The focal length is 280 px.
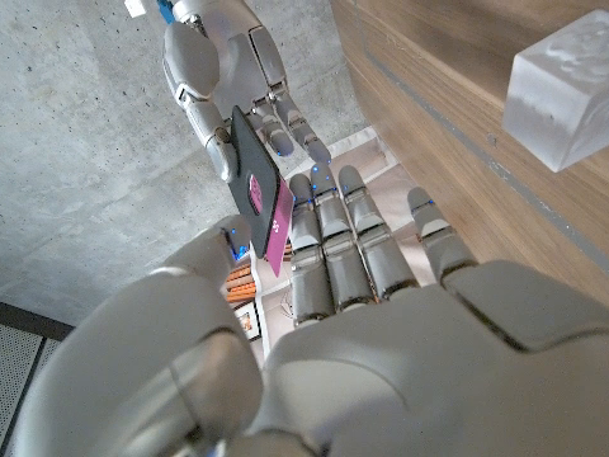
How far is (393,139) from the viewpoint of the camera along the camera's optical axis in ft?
2.349

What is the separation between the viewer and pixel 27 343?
1157 mm

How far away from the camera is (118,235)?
1056 mm

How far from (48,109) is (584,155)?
1.038m

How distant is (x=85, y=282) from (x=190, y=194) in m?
0.595

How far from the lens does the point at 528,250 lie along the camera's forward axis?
0.344m

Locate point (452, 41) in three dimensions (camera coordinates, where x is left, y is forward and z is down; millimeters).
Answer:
(-169, 320, -195)

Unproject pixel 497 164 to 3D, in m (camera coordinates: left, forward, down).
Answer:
(-0.231, 0.330, -0.070)

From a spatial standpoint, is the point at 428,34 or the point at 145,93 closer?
the point at 428,34

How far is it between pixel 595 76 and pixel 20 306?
1.690 meters

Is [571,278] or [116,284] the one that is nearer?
[571,278]

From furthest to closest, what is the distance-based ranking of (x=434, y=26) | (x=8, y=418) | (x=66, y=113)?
(x=8, y=418), (x=66, y=113), (x=434, y=26)

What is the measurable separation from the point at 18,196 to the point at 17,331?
0.600 meters

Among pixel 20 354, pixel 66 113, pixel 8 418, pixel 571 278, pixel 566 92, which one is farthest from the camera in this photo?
pixel 20 354

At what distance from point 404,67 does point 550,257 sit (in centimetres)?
34.2

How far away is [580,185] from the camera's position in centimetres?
23.0

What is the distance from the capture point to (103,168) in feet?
2.899

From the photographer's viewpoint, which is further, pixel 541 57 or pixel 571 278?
pixel 571 278

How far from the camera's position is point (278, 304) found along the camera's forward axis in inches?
28.03

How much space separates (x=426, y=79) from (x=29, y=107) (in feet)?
3.052

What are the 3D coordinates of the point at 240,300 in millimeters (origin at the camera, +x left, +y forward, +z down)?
(176, 783, 183)

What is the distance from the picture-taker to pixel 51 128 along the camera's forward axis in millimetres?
783

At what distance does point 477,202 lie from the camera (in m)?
0.421
